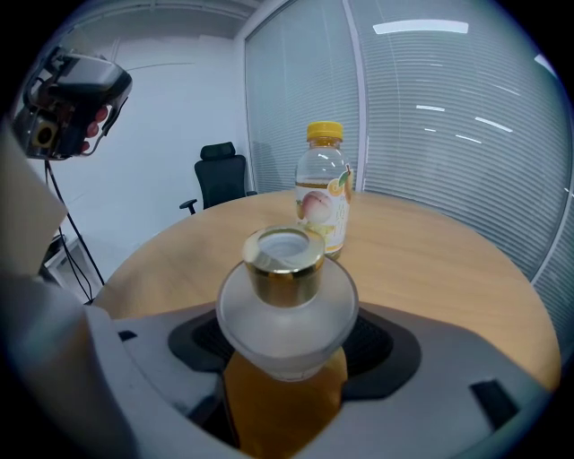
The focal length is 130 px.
- Depth comparison between the juice bottle at (325, 191) and the chair at (220, 180): which is farther?
= chair
- Which sits further from the lens, pixel (381, 197) or pixel (191, 238)?
= pixel (381, 197)
- Distance of pixel (276, 189) from the lens (m)? Leave out the unit.
= 1.178
- Depth estimate for pixel (210, 153), please. (Unit: m) Leave out the unit.
= 1.135
- Ranking pixel (203, 127) and pixel (298, 212) by distance from the camera, which comes out farther?
= pixel (203, 127)
- how far the chair at (220, 180) from the juice bottle at (325, 191)
(Unit: m) Leave out the unit.
= 1.385
